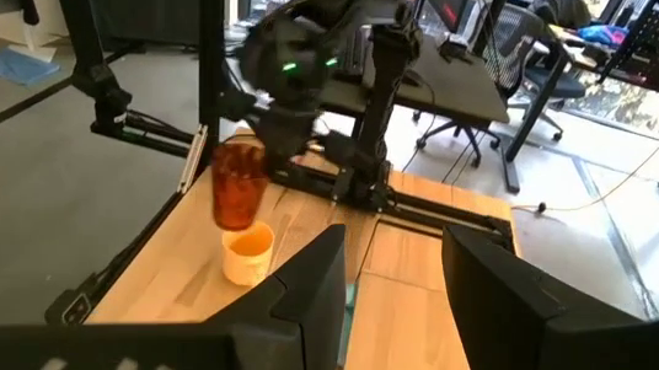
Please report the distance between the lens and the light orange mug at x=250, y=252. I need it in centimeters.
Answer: I'd estimate 72.1 cm.
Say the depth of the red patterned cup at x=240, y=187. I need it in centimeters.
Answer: It's 55.4 cm away.
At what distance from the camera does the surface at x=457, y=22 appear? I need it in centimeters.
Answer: 105.9 cm.
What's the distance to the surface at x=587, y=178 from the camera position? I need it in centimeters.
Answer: Depth: 300.1 cm.
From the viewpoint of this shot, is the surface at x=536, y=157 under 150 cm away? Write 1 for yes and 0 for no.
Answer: 0
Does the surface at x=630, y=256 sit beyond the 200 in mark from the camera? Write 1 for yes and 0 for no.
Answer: 0
